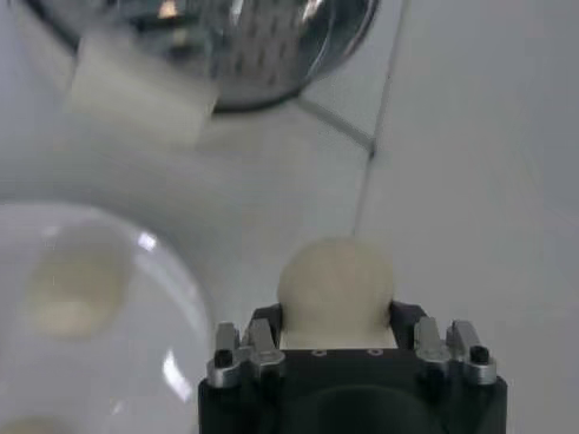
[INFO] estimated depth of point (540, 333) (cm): 68.8
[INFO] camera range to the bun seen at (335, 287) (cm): 22.9
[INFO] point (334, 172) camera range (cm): 56.2
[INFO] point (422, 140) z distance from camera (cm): 61.1
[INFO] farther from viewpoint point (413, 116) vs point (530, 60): point (530, 60)
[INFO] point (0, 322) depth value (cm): 36.6
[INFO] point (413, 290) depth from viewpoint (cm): 59.0
